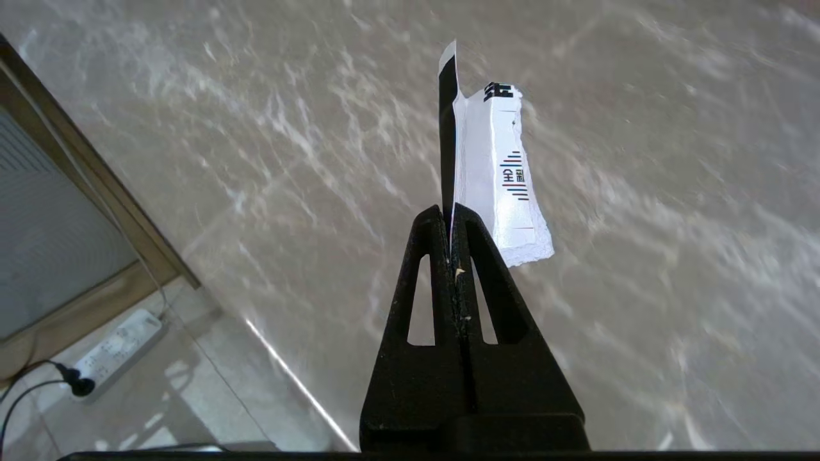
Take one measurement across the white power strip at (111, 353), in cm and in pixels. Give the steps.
Actual size ≈ 8.8 cm
Edges: (100, 342), (125, 369)
Size in pixels = √((125 − 100)² + (369 − 342)²) = 37 px
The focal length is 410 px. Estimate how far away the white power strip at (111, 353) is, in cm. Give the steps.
Distance = focal length × actual size ÷ size in pixels = 410 × 8.8 ÷ 37 = 97.5 cm
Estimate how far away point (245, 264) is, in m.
0.185
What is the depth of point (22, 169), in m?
0.709
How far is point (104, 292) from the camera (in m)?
0.965
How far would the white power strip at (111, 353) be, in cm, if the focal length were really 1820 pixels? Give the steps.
Distance = focal length × actual size ÷ size in pixels = 1820 × 8.8 ÷ 37 = 432.9 cm
